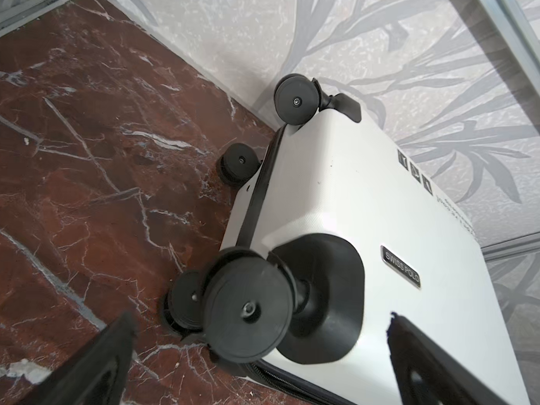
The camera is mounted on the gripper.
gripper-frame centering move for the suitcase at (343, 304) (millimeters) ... 58 to the right and 61 down
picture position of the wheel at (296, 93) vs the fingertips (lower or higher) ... higher
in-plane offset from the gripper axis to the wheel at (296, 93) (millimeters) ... 48 to the right and 37 up
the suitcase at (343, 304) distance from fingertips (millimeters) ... 105
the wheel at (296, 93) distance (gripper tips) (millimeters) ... 272
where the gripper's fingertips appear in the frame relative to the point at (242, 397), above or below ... above
